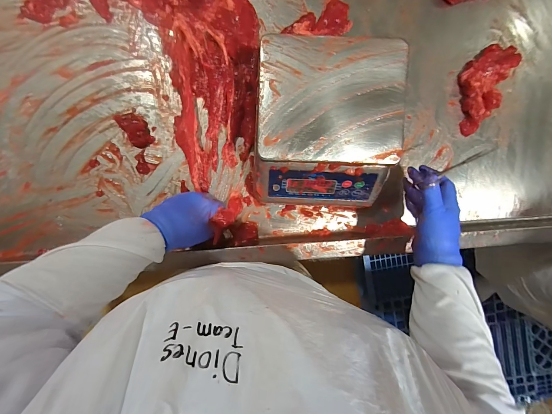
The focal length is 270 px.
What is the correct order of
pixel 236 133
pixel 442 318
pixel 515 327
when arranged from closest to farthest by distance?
1. pixel 442 318
2. pixel 236 133
3. pixel 515 327

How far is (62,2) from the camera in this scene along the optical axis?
51.3 cm

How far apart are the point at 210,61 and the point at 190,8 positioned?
0.355 ft

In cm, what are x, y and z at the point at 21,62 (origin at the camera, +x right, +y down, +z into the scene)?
(-51.1, -28.9, 53.1)

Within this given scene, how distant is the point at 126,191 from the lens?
1.727 feet

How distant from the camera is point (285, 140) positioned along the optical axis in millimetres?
413

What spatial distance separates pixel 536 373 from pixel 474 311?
1232 mm

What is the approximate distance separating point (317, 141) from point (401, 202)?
246mm

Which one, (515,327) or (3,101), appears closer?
(3,101)

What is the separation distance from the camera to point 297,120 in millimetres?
411

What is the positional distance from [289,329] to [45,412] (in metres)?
0.146

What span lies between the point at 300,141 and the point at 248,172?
158mm

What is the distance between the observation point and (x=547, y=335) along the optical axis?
3.667 ft

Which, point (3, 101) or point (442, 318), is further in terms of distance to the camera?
point (3, 101)

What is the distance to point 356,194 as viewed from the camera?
0.490m

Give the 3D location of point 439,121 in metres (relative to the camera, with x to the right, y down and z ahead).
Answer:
(0.321, -0.168, 0.538)

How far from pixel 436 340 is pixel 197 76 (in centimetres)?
58.5

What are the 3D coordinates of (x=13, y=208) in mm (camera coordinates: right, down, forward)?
(-518, 2, 520)

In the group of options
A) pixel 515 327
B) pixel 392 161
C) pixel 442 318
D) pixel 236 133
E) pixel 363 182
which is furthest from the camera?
pixel 515 327

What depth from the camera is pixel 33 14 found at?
0.515m

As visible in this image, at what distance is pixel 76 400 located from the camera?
0.446 feet

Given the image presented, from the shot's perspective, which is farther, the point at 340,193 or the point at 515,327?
the point at 515,327

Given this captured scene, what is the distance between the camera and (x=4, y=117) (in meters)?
0.522
